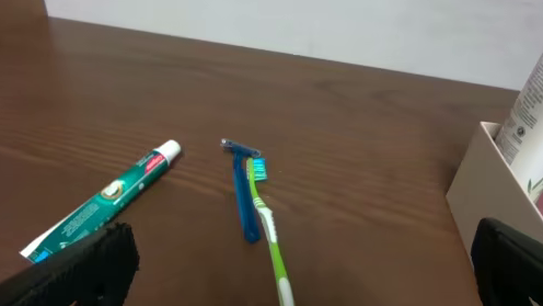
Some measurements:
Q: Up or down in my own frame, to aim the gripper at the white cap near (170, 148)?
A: down
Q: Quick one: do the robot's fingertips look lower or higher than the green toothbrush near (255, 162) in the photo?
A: lower
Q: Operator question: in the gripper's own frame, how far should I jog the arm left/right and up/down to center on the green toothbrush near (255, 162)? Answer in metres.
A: 0.040 m left and 0.130 m down
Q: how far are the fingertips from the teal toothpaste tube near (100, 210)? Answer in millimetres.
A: 248 mm
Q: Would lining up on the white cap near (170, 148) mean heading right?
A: no
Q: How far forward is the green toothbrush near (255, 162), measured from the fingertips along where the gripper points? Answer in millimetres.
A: 228 mm
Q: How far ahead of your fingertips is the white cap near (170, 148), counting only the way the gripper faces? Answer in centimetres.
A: 22.5 cm
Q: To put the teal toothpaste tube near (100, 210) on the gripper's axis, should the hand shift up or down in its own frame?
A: down
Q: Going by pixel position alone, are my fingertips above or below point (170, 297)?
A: above
